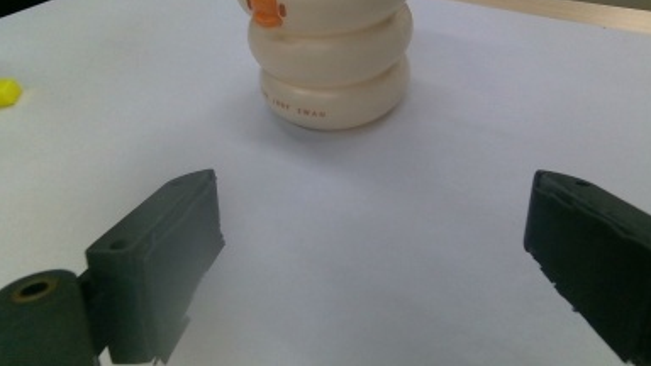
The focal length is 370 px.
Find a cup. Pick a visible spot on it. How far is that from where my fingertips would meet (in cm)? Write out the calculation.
Where the fingertips would meet: at (367, 183), depth ≈ 11.2 cm
Cup: at (329, 44), depth ≈ 19.3 cm
Forward = object depth − fingertip depth = 19.3 − 11.2 = 8.1 cm
Right of the fingertips ≈ -1.3 cm
Down from the fingertips ≈ -6.8 cm
Straight-line distance = √(forward² + right² + down²) = √(8.1² + (-1.3)² + (-6.8)²) = 10.7 cm
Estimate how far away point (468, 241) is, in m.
0.174
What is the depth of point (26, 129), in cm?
26.7
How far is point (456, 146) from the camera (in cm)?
22.0
